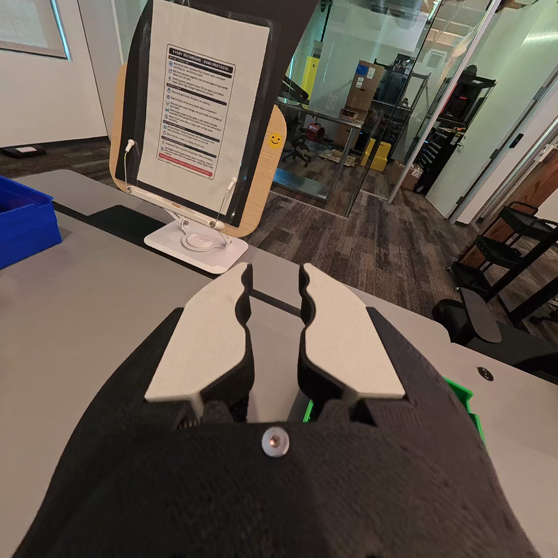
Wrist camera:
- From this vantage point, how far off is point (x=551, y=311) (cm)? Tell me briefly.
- Looks like 214 cm.
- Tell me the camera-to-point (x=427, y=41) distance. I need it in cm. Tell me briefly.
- Depth: 395 cm.
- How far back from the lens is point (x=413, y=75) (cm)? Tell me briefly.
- I'd estimate 442 cm.
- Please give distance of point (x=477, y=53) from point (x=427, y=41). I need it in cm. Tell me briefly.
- Around 88 cm, point to point.
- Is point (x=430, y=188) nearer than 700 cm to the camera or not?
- Yes
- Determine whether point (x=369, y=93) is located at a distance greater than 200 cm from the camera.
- Yes
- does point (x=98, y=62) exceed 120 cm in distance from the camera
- Yes
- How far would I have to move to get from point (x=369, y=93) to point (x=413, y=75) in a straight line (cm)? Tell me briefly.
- I get 80 cm.
